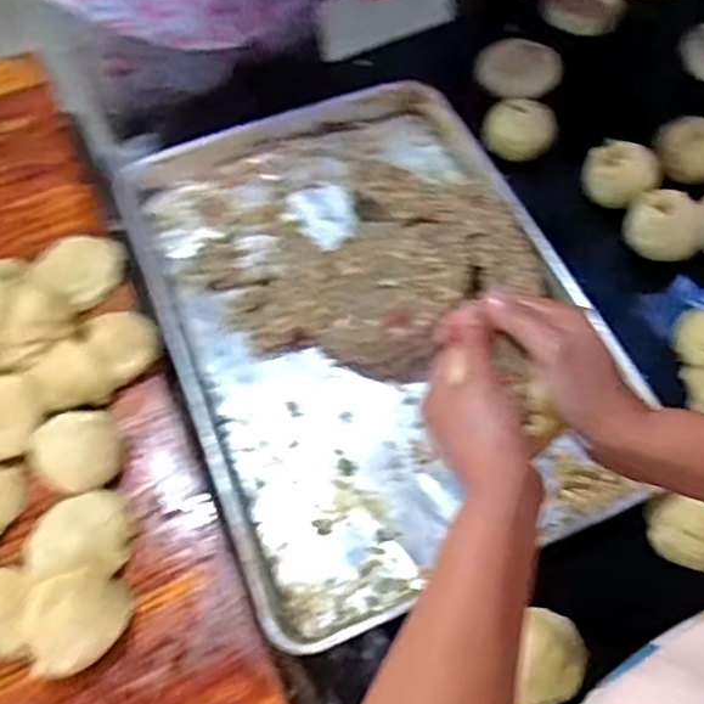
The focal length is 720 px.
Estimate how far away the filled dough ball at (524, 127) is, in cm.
89.7
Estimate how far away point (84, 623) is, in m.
0.577
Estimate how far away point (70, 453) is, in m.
0.642
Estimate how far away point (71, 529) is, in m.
0.608
